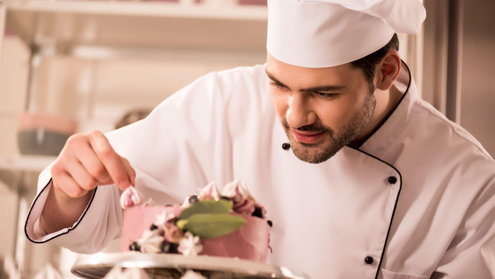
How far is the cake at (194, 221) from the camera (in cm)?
155.3
